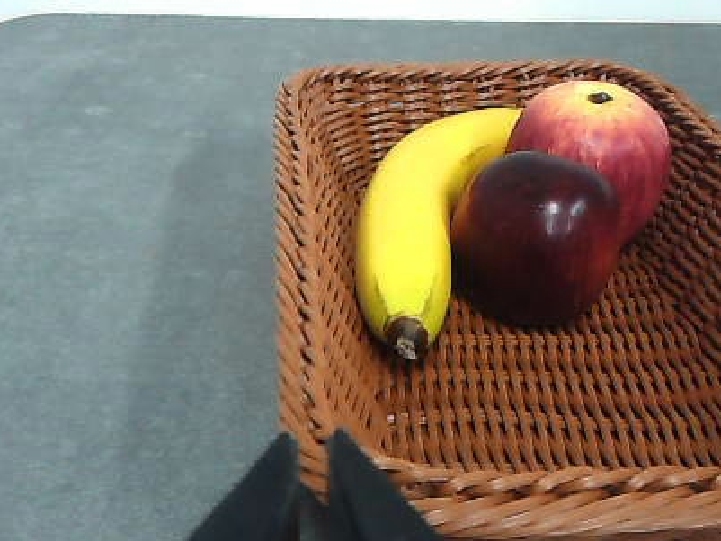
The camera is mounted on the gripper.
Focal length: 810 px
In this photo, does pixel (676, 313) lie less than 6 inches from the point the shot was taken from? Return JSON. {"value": false}
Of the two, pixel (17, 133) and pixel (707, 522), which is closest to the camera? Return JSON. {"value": "pixel (707, 522)"}
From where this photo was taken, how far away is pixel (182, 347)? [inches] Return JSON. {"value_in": 12.9}
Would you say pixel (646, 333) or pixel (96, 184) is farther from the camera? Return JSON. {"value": "pixel (96, 184)"}
